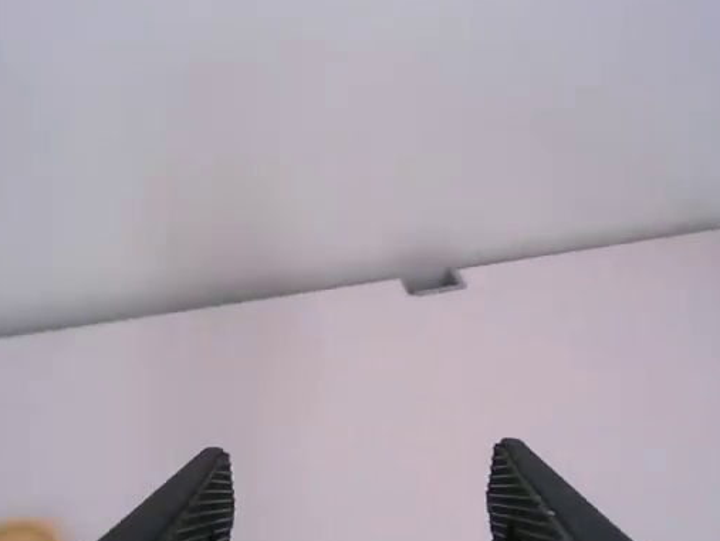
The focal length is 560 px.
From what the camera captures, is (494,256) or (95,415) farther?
(494,256)

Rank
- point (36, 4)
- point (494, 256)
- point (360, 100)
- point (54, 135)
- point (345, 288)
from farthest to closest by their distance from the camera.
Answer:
point (494, 256) > point (345, 288) > point (360, 100) > point (54, 135) > point (36, 4)

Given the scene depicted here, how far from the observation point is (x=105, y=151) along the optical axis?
44.7 centimetres

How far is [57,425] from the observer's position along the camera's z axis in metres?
0.44

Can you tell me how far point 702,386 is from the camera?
1.664 feet

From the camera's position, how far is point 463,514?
1.324 feet

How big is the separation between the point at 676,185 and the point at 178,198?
56.6 cm

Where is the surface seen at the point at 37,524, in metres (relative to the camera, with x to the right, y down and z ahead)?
(-0.220, 0.174, 0.374)

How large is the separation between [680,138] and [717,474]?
36.2cm

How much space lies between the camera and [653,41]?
1.706ft

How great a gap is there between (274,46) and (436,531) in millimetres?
382

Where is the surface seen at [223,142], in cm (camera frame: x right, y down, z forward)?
(-11.6, -10.8, 47.1)

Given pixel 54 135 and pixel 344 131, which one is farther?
pixel 344 131

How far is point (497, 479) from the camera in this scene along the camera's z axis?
0.09m

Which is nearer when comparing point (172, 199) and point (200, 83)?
point (200, 83)

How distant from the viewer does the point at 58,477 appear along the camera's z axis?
40.7 cm

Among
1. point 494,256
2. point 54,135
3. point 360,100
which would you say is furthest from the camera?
point 494,256

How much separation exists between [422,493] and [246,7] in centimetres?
38.3

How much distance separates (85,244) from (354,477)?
1.023ft

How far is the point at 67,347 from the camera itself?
503mm

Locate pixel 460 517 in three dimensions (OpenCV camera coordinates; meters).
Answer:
(0.073, 0.180, 0.402)

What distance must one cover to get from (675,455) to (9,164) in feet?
1.92

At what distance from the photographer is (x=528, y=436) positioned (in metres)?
0.46
